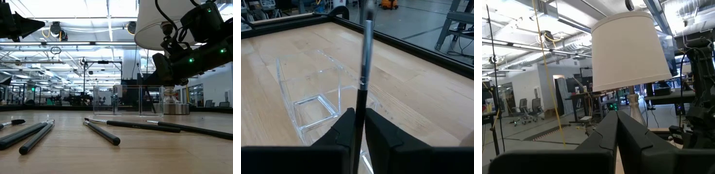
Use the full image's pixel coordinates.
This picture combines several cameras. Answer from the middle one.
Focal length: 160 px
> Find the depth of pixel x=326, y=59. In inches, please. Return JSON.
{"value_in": 14.0}
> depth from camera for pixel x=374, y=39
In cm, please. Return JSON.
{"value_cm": 46.2}
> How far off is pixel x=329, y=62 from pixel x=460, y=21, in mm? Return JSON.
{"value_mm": 2517}
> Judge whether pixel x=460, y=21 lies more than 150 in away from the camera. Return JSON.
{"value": false}
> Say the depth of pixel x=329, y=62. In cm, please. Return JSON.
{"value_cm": 34.4}
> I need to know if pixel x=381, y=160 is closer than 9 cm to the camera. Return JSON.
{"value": true}
